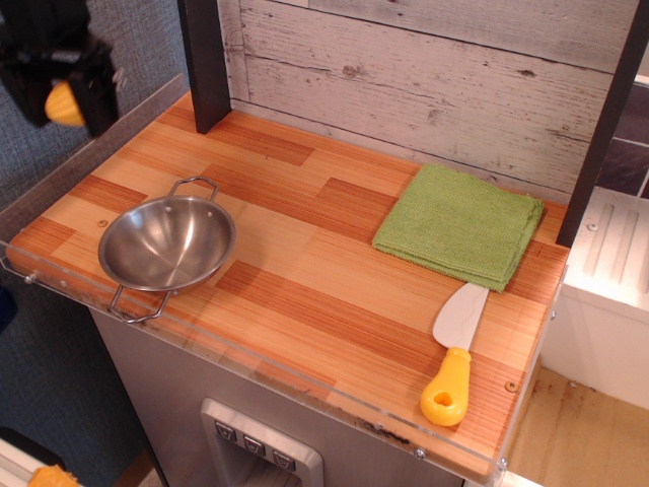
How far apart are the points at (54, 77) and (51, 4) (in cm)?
4.8
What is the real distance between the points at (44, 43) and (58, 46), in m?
0.008
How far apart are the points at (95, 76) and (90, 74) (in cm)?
0.3
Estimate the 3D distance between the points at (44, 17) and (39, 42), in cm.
1.5
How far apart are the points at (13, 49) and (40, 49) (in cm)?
3.9
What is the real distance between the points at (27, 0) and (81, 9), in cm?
4.2
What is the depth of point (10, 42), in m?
0.381
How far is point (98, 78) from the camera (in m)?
0.381
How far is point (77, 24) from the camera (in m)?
0.390
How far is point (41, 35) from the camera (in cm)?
36.7
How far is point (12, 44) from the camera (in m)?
0.381
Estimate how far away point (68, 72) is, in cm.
38.9
